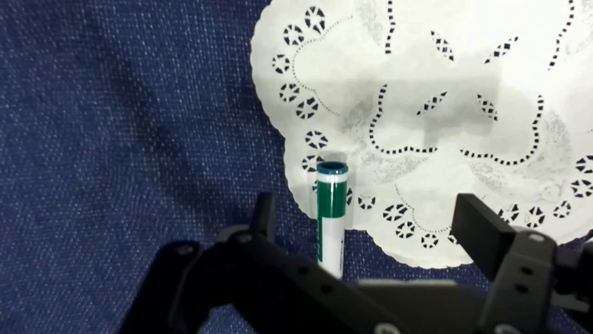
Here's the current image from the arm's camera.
The green marker @ (331, 215) is less than 90mm from camera, true? (Y/N)

N

Measure how far the blue tablecloth @ (93, 93) and the green marker @ (331, 215) are from each other. [millimeters] Leave out the unit.

169

How far away does point (514, 82) sit from the point where this was shot (millimeters)? Leave out the unit.

197

Which is farther out, point (369, 86) or point (36, 176)?

point (36, 176)

Find the depth of the blue tablecloth @ (93, 93). [millimeters] Leave out the unit.

215

Give the depth of point (85, 114) relative to the camera. [millimeters] Leave out the unit.

219

Tell me if point (463, 299) is farther away than point (160, 42). (Y/N)

N

